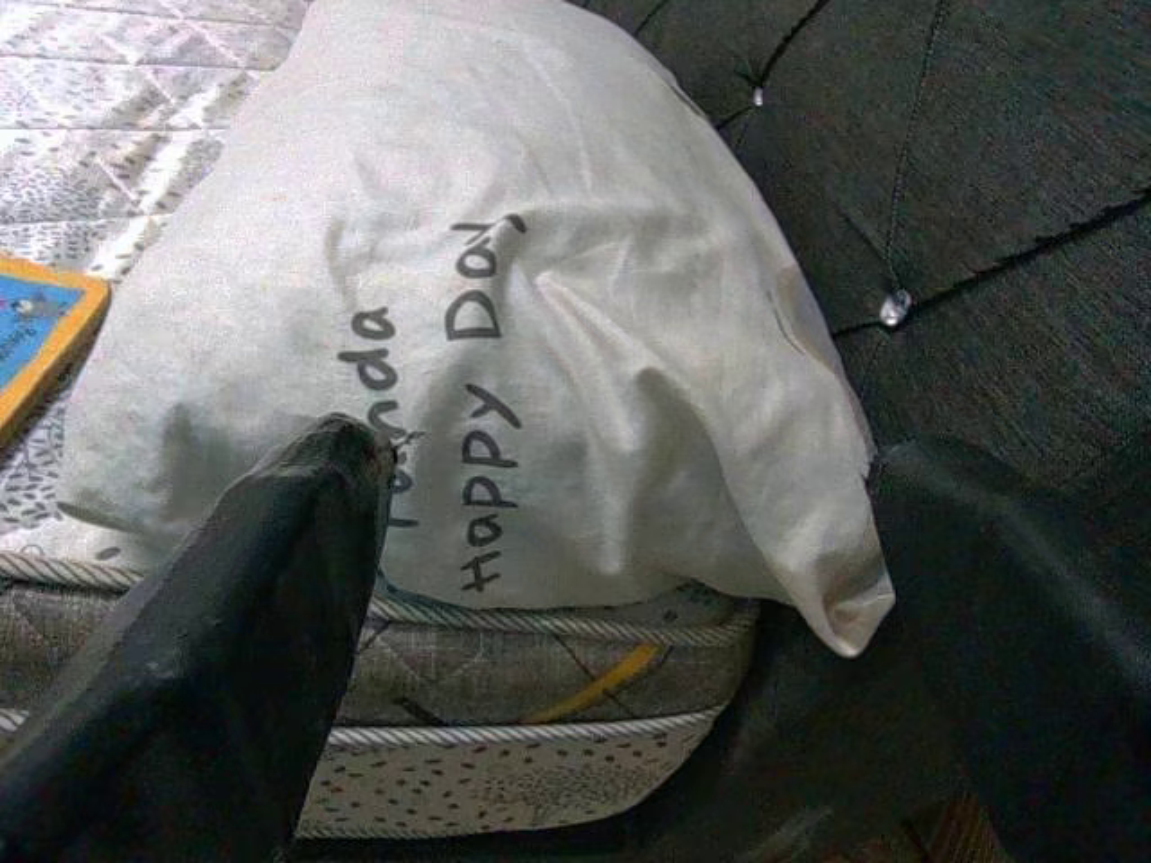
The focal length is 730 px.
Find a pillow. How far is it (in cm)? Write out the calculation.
Location: (470, 232)
Endpoints: (144, 256), (832, 344)
Size in the image = √((832 − 144)² + (344 − 256)²) = 694 px
Physical size ≈ 30.0 cm
Depth = focal length × physical size / size in the image = 730 × 30.0 / 694 = 31.6 cm
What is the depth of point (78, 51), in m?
0.591
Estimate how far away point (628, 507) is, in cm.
29.2
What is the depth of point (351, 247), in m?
0.284
